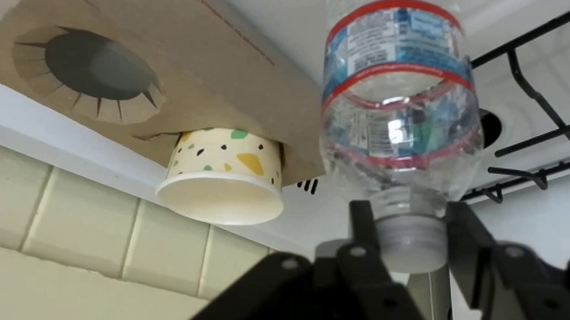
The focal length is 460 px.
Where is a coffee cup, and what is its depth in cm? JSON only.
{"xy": [227, 157], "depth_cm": 30.3}
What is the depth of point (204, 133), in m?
0.31
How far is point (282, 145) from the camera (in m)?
0.34
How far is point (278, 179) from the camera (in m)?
0.33
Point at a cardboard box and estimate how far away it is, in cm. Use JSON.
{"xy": [180, 75], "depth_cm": 26.7}
